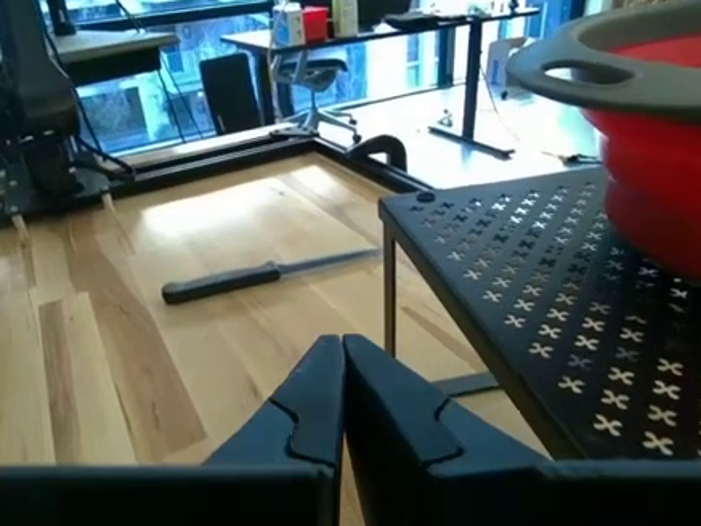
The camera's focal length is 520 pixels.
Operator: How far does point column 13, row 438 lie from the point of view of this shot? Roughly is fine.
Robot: 31 centimetres
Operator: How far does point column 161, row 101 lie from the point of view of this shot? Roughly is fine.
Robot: 340 centimetres
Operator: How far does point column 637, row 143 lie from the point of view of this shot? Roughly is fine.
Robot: 17 centimetres
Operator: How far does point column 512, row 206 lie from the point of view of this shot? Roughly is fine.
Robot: 26 centimetres
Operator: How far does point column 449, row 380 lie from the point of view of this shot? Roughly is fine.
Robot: 35 centimetres
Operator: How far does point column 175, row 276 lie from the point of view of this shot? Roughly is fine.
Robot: 49 centimetres
